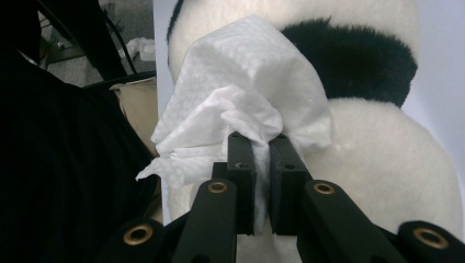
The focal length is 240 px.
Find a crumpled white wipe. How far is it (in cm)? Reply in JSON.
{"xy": [246, 93], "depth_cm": 9.2}
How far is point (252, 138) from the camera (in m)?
0.096
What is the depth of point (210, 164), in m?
0.110
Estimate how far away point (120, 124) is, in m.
0.335
